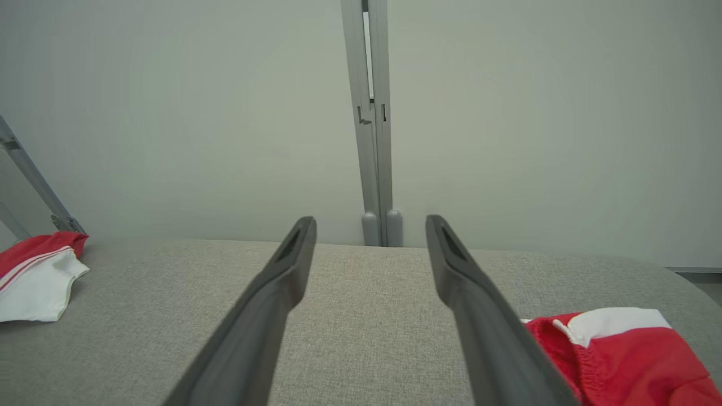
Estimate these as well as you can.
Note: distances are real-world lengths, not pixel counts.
Measured point to point, the point at (162, 226) and the point at (210, 320) are 59 cm apart.
The camera is separated from the point at (190, 243) by 42 cm.
The point at (665, 118) lies at a distance from the point at (337, 138) of about 59 cm.
The depth of the point at (297, 121) is 55 cm.
The point at (277, 30) and the point at (190, 243) sit about 38 cm from each other.
Measured from the camera, the point at (665, 118) is 46 cm away.
